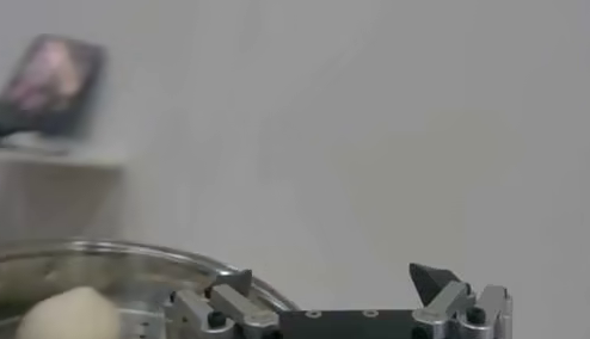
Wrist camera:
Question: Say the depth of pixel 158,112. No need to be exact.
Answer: The depth is 0.91 m.

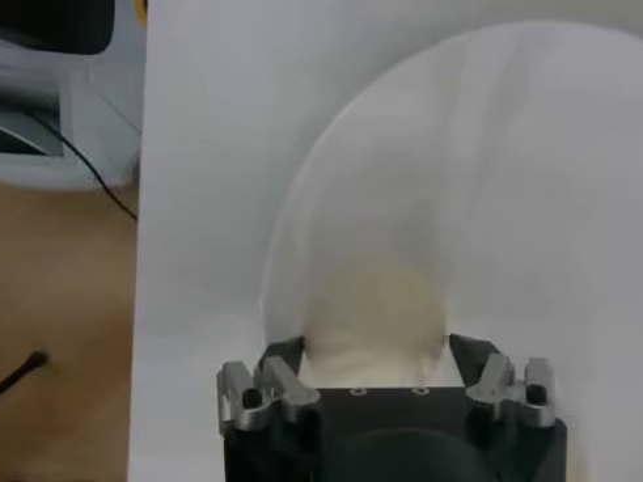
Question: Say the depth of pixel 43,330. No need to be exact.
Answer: The depth is 1.02 m.

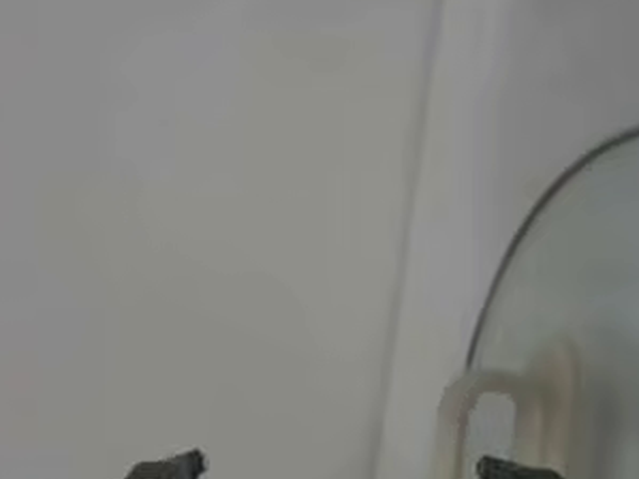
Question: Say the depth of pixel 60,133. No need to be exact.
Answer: The depth is 0.55 m.

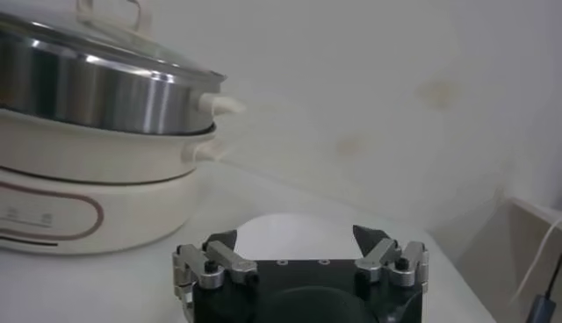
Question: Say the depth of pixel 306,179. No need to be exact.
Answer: The depth is 0.74 m.

